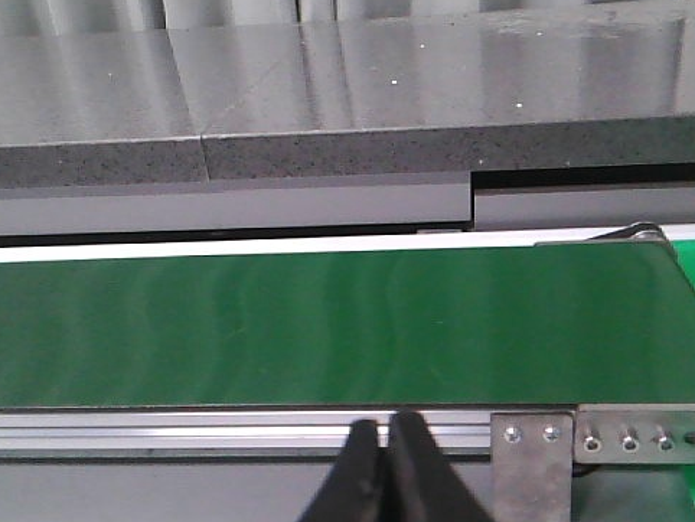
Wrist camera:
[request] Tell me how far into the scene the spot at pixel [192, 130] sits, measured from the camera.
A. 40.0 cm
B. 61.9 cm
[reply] B. 61.9 cm
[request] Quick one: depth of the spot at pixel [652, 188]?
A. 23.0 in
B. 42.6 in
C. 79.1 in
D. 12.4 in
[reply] A. 23.0 in
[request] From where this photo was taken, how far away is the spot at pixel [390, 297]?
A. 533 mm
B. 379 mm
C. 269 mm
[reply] B. 379 mm
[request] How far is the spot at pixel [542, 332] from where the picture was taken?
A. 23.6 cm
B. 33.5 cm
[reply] B. 33.5 cm
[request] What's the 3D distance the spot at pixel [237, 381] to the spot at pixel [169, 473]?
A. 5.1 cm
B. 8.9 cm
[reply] B. 8.9 cm
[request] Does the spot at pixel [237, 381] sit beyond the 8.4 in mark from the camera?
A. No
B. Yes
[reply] B. Yes
